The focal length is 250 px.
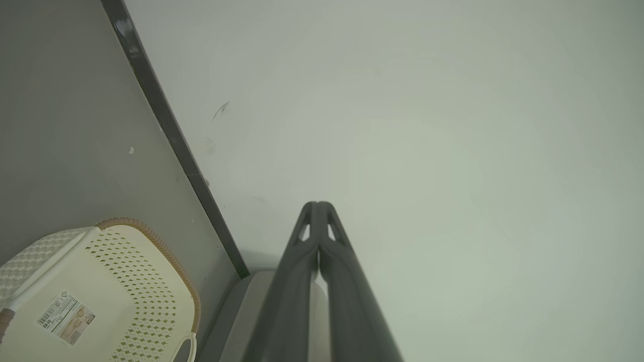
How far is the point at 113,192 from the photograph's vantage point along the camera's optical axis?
0.460 m

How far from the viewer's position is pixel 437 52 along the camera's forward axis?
440mm

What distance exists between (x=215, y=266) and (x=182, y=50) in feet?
1.952

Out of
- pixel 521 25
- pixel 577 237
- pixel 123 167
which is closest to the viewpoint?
pixel 521 25

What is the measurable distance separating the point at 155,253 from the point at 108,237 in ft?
0.236

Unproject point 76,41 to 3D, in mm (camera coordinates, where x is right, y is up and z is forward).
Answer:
(-435, 236, 408)

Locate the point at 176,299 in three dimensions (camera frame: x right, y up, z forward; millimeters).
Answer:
(-272, -236, 450)

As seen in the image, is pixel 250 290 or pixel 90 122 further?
pixel 250 290

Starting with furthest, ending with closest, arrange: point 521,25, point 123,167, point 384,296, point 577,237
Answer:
1. point 384,296
2. point 577,237
3. point 123,167
4. point 521,25

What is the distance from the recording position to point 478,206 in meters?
0.599

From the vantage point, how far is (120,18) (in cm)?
46.9

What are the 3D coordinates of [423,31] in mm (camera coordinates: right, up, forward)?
(180, 253, 426)

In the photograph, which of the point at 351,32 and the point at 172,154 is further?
the point at 172,154

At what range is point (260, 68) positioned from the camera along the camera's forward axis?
496mm

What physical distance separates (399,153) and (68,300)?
2.151ft

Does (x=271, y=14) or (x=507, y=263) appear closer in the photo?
(x=271, y=14)

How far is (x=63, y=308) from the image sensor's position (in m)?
0.353

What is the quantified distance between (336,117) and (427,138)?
0.661 feet

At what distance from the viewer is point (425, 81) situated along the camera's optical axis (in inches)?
18.48

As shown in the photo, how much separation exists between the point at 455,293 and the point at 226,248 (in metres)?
0.753

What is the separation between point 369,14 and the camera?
1.390 ft

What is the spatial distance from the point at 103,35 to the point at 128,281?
476mm

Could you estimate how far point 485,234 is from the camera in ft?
2.093
